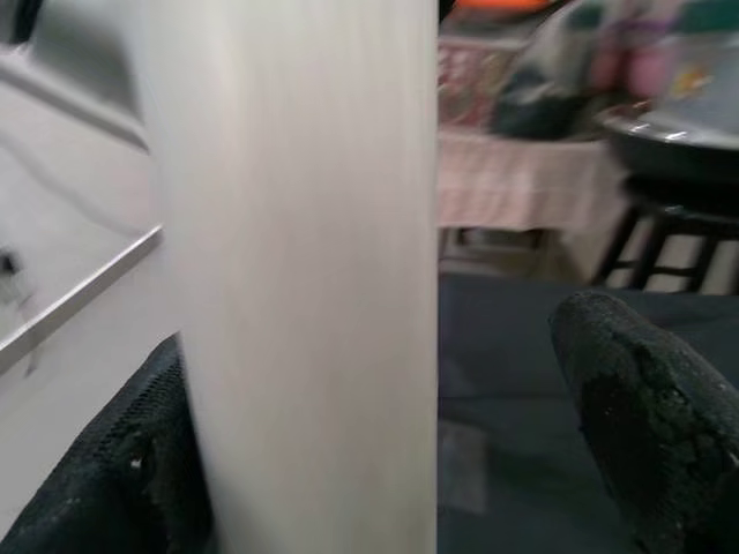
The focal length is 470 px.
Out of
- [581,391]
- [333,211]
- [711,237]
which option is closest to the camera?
[333,211]

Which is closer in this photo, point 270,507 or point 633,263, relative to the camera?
point 270,507

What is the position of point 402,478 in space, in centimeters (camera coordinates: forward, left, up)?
(6.7, -0.5, -3.0)

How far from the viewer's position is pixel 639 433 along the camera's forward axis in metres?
0.066

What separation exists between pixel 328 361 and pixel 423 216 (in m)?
0.022

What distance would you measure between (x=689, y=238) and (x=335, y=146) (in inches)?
39.97

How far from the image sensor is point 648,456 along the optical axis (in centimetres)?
6.4

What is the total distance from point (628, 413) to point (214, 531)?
6.2 centimetres

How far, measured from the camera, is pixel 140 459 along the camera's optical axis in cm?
6.0

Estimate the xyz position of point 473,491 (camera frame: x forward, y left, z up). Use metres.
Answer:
(0.269, -0.060, -0.127)

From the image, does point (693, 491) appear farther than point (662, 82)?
No

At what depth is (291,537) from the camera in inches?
2.44

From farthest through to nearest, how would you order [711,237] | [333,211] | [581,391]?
[711,237], [581,391], [333,211]

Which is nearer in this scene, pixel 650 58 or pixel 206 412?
pixel 206 412

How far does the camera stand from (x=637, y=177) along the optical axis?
35.83 inches

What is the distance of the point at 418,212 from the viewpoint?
2.39 inches

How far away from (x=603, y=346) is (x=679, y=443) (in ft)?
0.062

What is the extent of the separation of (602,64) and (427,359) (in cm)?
123.1

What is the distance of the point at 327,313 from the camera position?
0.056 meters

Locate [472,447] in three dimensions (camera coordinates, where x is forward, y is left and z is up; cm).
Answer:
(29.7, -6.5, -11.2)

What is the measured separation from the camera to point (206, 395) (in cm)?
6.0

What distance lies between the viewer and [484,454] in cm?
29.2
